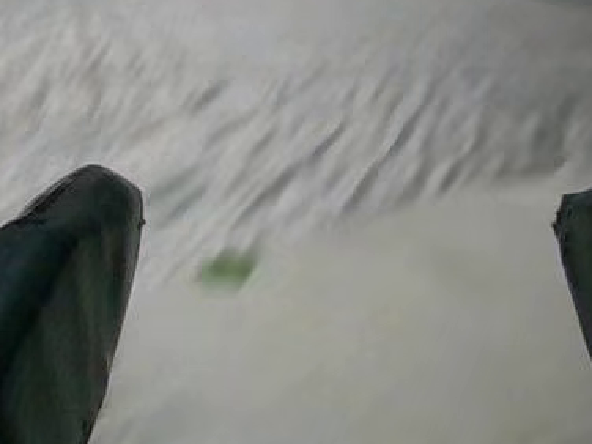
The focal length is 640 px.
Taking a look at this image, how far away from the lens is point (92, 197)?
86 millimetres

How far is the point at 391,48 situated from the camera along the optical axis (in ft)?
3.022

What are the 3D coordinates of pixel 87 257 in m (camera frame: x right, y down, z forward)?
(-0.025, 0.004, 0.077)

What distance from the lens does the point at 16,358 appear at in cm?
6.1

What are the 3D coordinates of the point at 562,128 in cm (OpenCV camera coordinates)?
(33.9, -12.0, 80.7)

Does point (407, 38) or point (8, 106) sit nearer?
point (8, 106)

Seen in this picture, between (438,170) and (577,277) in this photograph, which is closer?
(577,277)

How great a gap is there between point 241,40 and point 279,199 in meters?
0.348

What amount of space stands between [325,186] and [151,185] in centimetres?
16.8

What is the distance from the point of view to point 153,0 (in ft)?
3.061

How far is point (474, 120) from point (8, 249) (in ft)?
2.533

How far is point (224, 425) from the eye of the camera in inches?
11.27

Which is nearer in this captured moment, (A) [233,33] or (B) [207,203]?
(B) [207,203]

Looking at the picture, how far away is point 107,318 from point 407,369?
22.1 centimetres

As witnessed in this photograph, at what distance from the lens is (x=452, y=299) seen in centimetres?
32.2

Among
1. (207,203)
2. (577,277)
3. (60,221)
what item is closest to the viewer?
(60,221)

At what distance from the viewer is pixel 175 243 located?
547mm

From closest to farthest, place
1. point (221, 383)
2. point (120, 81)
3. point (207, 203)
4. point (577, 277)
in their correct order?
1. point (577, 277)
2. point (221, 383)
3. point (207, 203)
4. point (120, 81)

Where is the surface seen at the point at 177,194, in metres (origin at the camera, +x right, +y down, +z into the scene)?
(-0.111, -0.026, 0.596)

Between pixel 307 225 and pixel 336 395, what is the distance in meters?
0.315

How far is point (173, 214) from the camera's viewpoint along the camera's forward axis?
57.4 centimetres

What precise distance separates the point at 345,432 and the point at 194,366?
8.4 cm

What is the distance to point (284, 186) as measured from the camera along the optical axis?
628mm
